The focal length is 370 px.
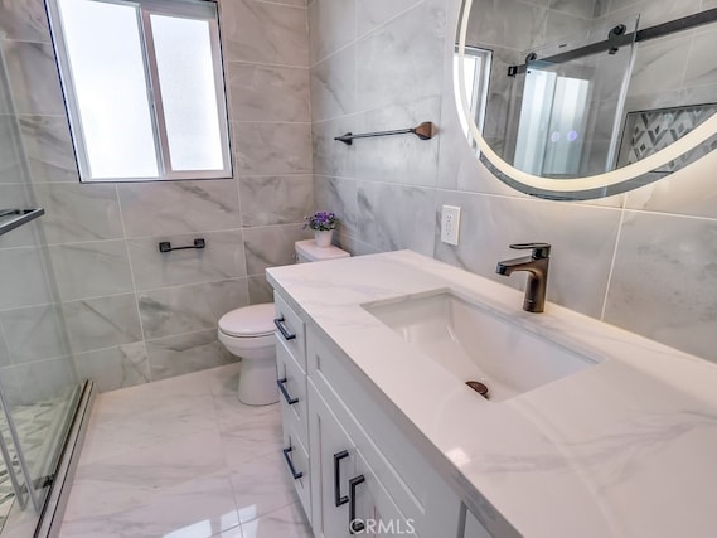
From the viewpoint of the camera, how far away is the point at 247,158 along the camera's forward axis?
202 centimetres

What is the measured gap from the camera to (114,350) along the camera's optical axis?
199 cm

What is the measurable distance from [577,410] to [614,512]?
0.57ft

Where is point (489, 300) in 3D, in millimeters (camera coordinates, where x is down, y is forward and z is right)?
(81, 955, 338)

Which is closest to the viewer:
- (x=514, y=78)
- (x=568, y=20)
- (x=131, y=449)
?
(x=568, y=20)

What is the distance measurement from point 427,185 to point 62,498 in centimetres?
176

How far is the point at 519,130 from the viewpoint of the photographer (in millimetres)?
980

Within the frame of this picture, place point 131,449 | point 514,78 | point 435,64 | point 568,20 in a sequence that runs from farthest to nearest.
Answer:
point 131,449
point 435,64
point 514,78
point 568,20

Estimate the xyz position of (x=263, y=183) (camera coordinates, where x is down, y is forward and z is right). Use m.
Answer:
(-0.49, 2.10, -0.54)

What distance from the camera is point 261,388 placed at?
75.0 inches

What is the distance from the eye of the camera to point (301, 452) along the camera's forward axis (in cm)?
117

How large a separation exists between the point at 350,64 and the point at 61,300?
5.96 feet

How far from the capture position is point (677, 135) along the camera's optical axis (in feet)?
2.18

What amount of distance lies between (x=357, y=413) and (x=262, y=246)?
5.35 ft

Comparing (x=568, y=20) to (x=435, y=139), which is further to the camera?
(x=435, y=139)

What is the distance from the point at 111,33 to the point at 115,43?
43 mm

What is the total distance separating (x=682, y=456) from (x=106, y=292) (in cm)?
224

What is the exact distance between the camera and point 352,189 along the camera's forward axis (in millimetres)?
1797

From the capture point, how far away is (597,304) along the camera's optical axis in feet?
2.71

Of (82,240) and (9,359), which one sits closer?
(9,359)

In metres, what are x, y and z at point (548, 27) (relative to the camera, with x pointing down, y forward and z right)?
(-0.58, 0.88, 0.45)

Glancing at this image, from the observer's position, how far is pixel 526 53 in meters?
0.95

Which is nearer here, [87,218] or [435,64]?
[435,64]
